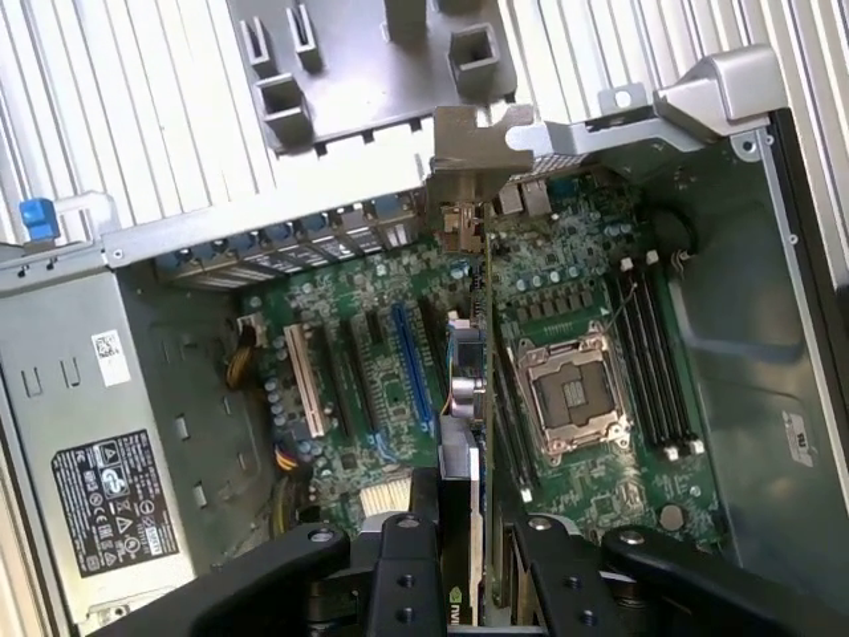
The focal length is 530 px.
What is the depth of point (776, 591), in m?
0.089
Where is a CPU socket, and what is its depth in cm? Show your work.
Location: (571, 381)
Edge pixels: (562, 343), (585, 445)
Span in the image = √((585 - 562)² + (445 - 343)²) = 105 px
Real span ≈ 8.1 cm
Distance from the camera = focal length · real span / span in the image = 530 · 8.1 / 105 = 40.9 cm
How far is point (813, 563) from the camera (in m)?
0.306
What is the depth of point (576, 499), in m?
0.407
